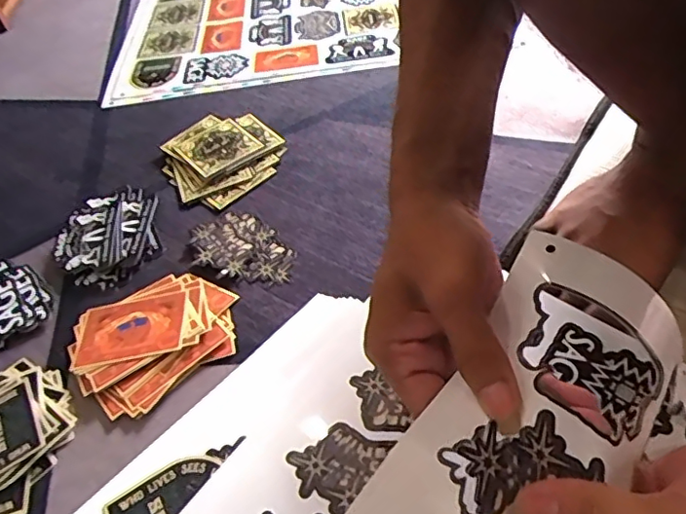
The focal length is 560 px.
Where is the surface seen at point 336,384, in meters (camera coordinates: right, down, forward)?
(-0.003, 0.078, 0.358)

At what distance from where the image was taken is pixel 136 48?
708 millimetres

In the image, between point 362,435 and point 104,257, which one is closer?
point 362,435

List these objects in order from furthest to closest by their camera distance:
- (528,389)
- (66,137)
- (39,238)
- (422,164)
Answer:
(66,137)
(39,238)
(422,164)
(528,389)

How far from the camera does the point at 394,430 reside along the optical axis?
332 millimetres

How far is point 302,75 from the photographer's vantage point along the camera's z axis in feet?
2.062

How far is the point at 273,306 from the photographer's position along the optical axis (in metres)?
0.433

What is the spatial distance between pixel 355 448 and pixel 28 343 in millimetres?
269

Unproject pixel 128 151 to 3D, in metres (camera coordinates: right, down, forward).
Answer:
(-0.223, -0.111, 0.587)

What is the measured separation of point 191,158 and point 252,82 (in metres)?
0.146

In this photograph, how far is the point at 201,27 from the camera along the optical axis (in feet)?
2.378

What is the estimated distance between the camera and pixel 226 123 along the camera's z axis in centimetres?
57.0

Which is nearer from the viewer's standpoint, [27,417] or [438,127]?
[438,127]

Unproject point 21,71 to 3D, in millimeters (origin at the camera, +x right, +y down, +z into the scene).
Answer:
(-399, -232, 698)

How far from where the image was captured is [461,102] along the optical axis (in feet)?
1.035

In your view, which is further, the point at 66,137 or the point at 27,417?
the point at 66,137

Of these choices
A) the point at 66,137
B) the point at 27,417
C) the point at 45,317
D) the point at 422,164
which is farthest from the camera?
the point at 66,137

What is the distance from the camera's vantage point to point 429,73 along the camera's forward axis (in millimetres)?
324

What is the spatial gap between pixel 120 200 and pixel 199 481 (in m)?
0.287

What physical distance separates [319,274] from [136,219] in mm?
176

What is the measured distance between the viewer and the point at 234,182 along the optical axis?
0.522m

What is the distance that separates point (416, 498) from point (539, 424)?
0.060 meters

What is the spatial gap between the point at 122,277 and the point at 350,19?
432 mm
